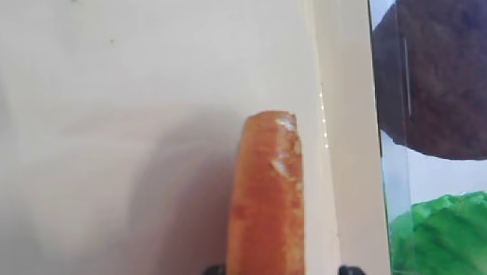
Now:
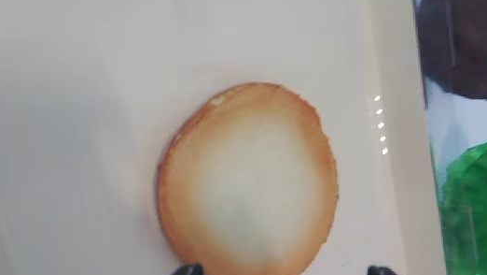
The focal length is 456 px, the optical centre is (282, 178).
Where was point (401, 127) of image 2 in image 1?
[350, 187]
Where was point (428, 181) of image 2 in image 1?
[380, 252]
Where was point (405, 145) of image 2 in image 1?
[354, 208]
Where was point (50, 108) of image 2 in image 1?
out of view
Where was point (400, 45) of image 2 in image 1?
[354, 91]
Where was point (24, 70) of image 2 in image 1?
out of view
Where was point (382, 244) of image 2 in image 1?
out of view
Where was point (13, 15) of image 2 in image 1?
out of view
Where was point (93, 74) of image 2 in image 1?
out of view
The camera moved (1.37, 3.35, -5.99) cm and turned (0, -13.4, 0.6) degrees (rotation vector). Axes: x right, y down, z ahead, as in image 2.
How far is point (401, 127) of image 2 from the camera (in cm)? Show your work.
In image 1: (350, 187)
Lens distortion: small
Without the rotation = (350, 187) rotated by (0, 13.4, -0.6) degrees = (465, 186)
Disparity in x = 465 − 401 = 64 px
Pixels from centre = 465 − 282 = 183 px
Depth = (focal length × move right − pixels from centre × move ahead) ÷ disparity = (456 × 1.37 − 183 × (-5.99)) ÷ 64 = (624.72 − (-1096.17)) ÷ 64 = 1720.89 ÷ 64 = 26.9 cm
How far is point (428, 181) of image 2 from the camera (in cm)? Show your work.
In image 1: (380, 252)
Lens distortion: small
Without the rotation = (380, 252) rotated by (0, 13.4, -0.6) degrees = (501, 256)
Disparity in y = 256 − 181 = 75 px
Pixels from centre = 256 − 178 = 78 px
Depth = (focal length × move down − pixels from centre × move ahead) ÷ disparity = (456 × 3.35 − 78 × (-5.99)) ÷ 75 = (1527.6 − (-467.22)) ÷ 75 = 1994.82 ÷ 75 = 26.6 cm
